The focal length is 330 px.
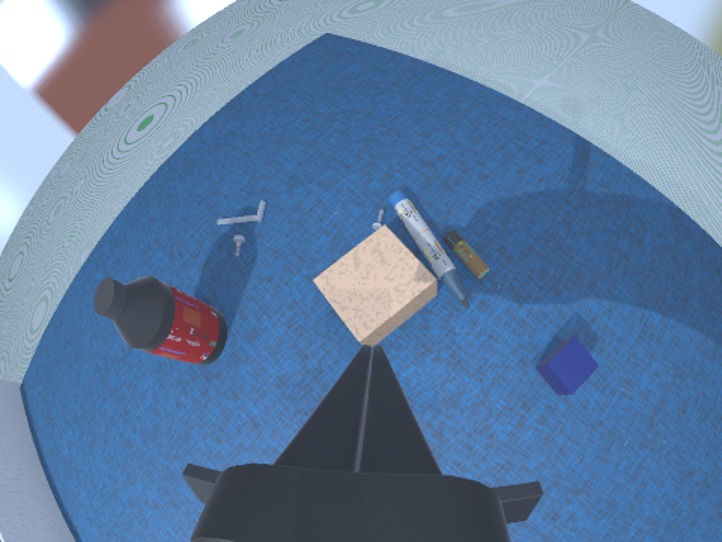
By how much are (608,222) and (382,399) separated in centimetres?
31.1

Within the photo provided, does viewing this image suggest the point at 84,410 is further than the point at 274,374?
Yes

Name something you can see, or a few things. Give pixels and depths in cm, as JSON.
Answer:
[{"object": "block", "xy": [567, 366], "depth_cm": 20.9}, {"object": "marker", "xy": [427, 243], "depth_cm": 28.8}, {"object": "bottle", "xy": [163, 319], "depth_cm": 22.9}, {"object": "box", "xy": [376, 286], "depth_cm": 25.6}, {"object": "battery", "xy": [467, 253], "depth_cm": 28.0}, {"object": "hex key", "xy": [245, 219], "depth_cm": 35.8}]

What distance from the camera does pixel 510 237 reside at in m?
0.291

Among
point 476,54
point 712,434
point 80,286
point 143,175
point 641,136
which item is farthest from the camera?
point 143,175

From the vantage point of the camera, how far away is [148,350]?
0.760 ft

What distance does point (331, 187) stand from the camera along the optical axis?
35.6 cm

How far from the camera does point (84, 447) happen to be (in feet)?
0.999

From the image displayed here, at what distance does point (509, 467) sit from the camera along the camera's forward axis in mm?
218

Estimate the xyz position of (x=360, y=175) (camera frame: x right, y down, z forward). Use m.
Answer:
(-0.002, -0.106, 0.354)

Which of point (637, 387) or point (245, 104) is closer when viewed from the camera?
point (637, 387)

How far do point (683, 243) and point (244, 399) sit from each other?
50.4 cm

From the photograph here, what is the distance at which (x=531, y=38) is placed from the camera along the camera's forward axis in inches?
66.88

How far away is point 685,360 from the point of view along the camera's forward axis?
20.2cm

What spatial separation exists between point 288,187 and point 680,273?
0.459 metres

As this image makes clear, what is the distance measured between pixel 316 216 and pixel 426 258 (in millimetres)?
128

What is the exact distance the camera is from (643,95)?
135.0cm

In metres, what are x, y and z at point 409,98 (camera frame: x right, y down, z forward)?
(0.060, -0.227, 0.388)
